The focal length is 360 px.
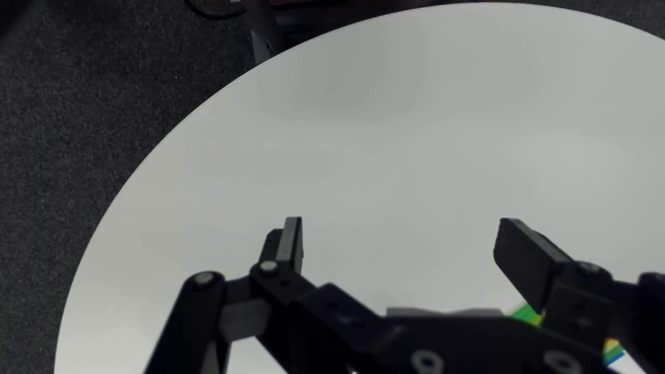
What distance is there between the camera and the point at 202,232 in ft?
1.558

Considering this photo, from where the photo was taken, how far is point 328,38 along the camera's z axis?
438 millimetres

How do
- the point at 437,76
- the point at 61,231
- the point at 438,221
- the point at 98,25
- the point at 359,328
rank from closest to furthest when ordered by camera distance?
the point at 359,328 < the point at 437,76 < the point at 438,221 < the point at 98,25 < the point at 61,231

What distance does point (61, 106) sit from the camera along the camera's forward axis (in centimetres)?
130.9

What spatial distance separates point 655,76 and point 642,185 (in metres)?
0.141

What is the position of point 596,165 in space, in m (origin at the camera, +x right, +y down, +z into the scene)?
(0.356, -0.028, 0.471)

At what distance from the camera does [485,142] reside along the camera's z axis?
0.463 metres

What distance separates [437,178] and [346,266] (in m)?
0.170

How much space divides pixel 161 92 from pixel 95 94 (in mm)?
240

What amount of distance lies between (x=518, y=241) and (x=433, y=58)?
0.357m

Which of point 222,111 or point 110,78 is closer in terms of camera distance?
point 222,111

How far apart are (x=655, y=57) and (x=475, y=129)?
0.244 m

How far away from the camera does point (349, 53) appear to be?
44.2 centimetres

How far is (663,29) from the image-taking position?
125.8 cm

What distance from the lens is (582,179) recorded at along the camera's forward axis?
47.4 cm

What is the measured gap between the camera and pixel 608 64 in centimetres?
45.1

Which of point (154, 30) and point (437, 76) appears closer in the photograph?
point (437, 76)

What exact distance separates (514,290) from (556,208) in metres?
0.126

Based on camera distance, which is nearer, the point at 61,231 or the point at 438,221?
the point at 438,221

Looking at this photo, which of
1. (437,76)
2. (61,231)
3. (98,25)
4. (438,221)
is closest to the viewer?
(437,76)

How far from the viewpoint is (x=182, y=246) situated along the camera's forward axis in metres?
0.478

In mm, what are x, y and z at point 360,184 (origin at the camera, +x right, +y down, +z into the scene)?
(44, -2, 469)

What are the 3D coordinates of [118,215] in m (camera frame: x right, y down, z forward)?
(-0.276, 0.038, 0.471)
